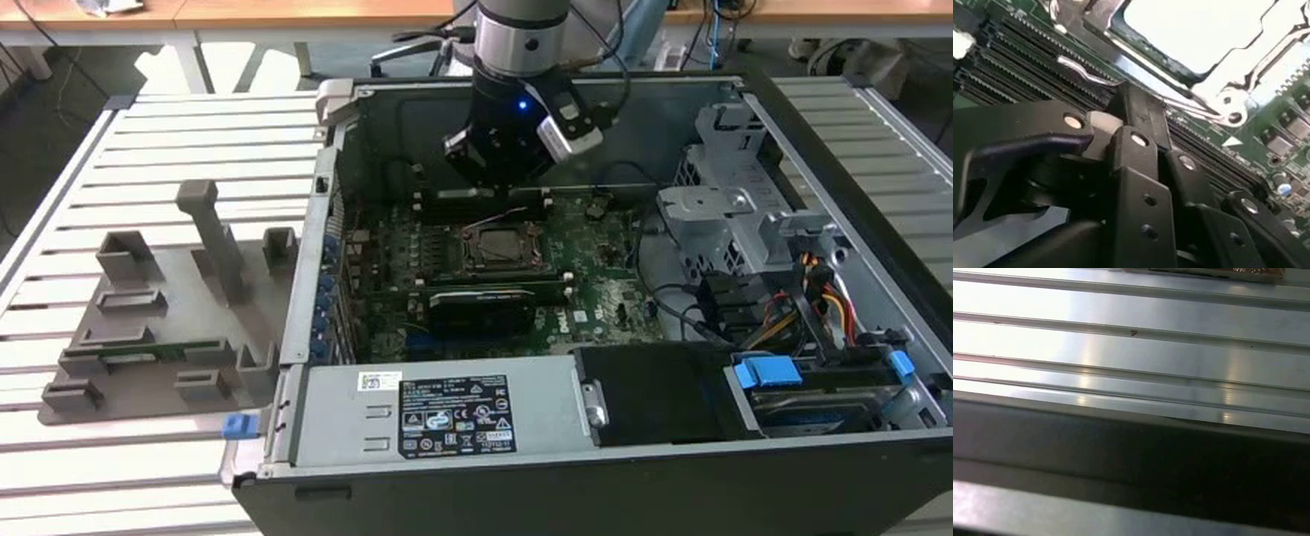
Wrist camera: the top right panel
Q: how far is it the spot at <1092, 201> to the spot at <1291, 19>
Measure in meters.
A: 0.099
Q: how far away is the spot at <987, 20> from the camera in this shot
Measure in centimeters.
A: 14.1
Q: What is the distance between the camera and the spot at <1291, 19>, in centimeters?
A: 15.9
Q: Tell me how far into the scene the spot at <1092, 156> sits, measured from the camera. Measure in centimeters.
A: 11.7
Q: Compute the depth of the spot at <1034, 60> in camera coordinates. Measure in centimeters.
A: 16.2
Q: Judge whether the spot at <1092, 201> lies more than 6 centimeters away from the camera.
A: Yes
